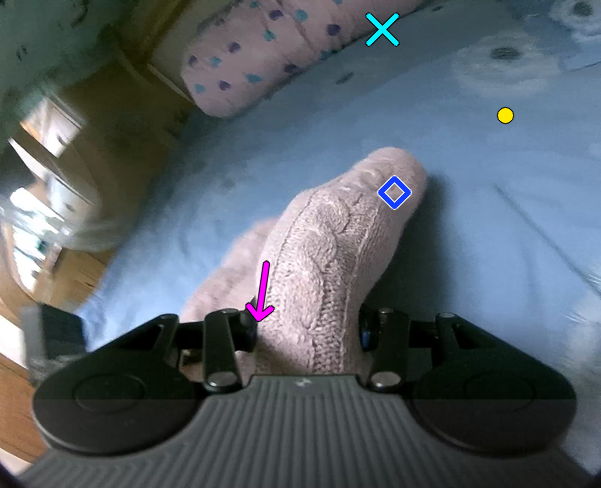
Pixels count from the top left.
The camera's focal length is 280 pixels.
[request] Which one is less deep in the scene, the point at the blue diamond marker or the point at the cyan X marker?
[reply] The point at the blue diamond marker.
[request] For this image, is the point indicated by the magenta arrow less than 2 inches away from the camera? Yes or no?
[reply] No.
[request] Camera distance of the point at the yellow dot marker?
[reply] 8.6 inches.
